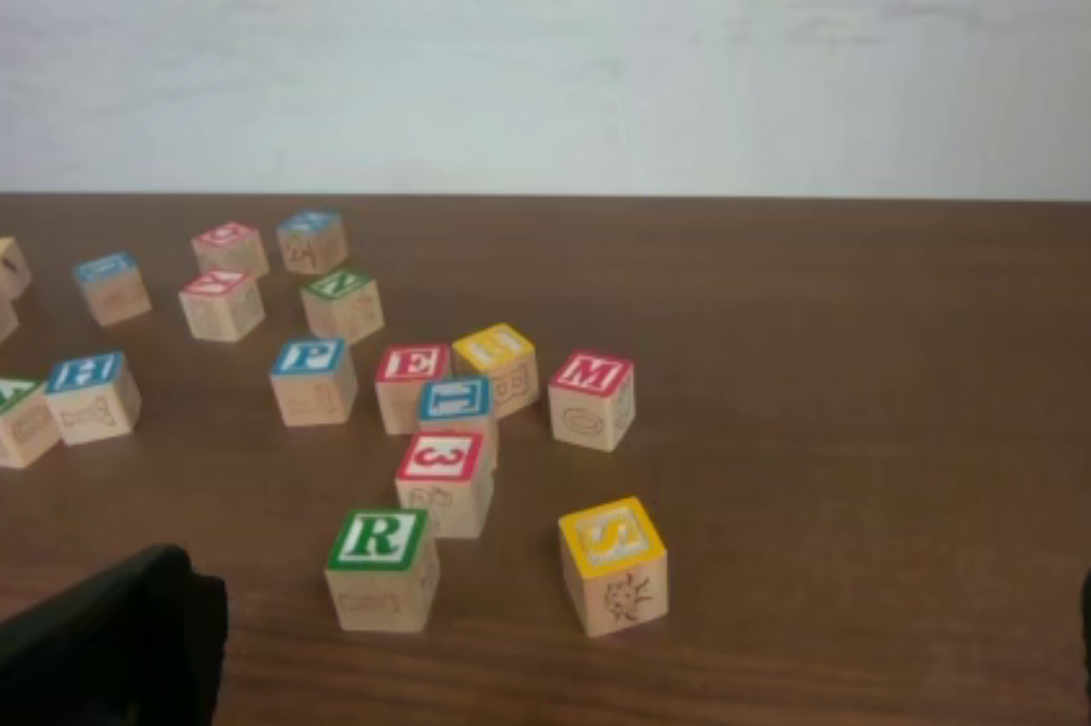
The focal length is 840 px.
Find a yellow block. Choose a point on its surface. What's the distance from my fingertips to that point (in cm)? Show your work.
Where the fingertips would meet: pixel (608, 597), depth ~ 9.5 cm
Yellow block: pixel (608, 533), depth ~ 29.4 cm
Ahead = object depth - fingertip depth = 29.4 - 9.5 = 19.9 cm
Right of the fingertips ~ 0.0 cm
Down from the fingertips ~ 5.1 cm
Total distance = sqrt(ahead**2 + right**2 + down**2) = sqrt(19.9**2 + 0.0**2 + 5.1**2) = 20.5 cm
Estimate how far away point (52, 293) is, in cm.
54.1
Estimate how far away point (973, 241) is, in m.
0.548
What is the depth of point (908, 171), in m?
0.600
